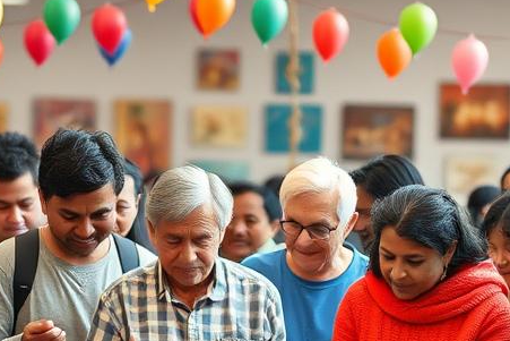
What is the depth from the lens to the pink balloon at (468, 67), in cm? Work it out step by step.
Edges: (467, 35), (467, 93)
Actual span parallel to the image plane ~ 30.5 cm
Apparent span = 93 - 35 = 58 px
Focal length ~ 1520 px
Depth = focal length * actual span / apparent span = 1520 * 30.5 / 58 = 799.3 cm
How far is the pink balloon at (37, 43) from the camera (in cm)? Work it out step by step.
Edges: (25, 25), (48, 59)
Actual span parallel to the image plane ~ 23.3 cm
Apparent span = sqrt((48 - 25)**2 + (59 - 25)**2) = 41 px
Depth = focal length * actual span / apparent span = 1520 * 23.3 / 41 = 863.8 cm
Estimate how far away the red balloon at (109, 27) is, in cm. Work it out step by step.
Edges: (110, 3), (110, 51)
Actual span parallel to the image plane ~ 26.9 cm
Apparent span = 51 - 3 = 48 px
Depth = focal length * actual span / apparent span = 1520 * 26.9 / 48 = 851.8 cm
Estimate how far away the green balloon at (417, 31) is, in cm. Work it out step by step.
Edges: (414, 2), (414, 54)
Actual span parallel to the image plane ~ 26.9 cm
Apparent span = 54 - 2 = 52 px
Depth = focal length * actual span / apparent span = 1520 * 26.9 / 52 = 786.3 cm
